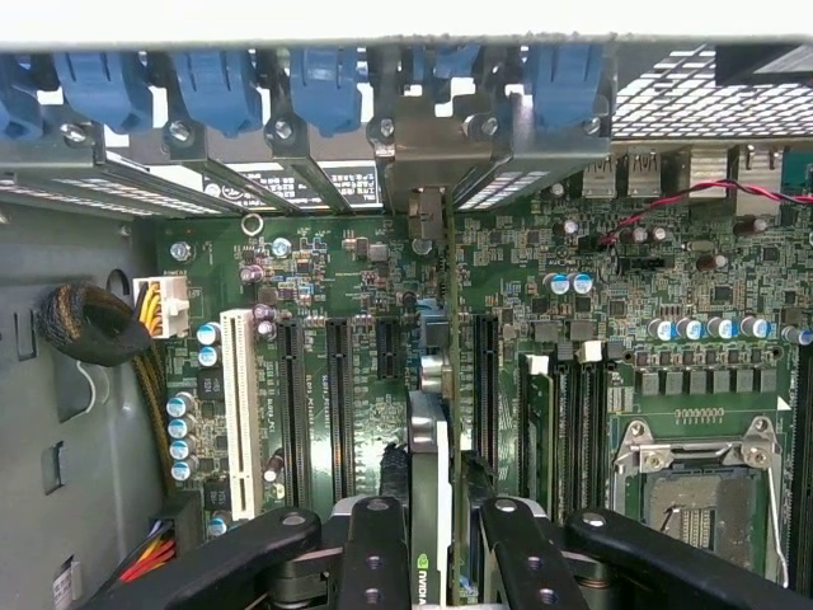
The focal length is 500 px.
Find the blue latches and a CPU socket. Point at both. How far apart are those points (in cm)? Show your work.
Blue latches: at (323, 84), depth ≈ 8.4 cm
CPU socket: at (691, 488), depth ≈ 22.0 cm
Offset in the image plane ≈ 18.4 cm
Depth offset = 22.0 − 8.4 = 13.6 cm
Total distance = √(offset in the image plane² + depth offset²) = √(18.4² + 13.6²) = 22.9 cm
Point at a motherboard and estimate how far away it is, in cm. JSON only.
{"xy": [318, 254], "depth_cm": 20.9}
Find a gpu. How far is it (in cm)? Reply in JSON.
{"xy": [427, 469], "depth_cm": 14.0}
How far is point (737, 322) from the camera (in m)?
0.21
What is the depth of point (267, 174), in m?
0.13
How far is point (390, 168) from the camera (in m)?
0.11
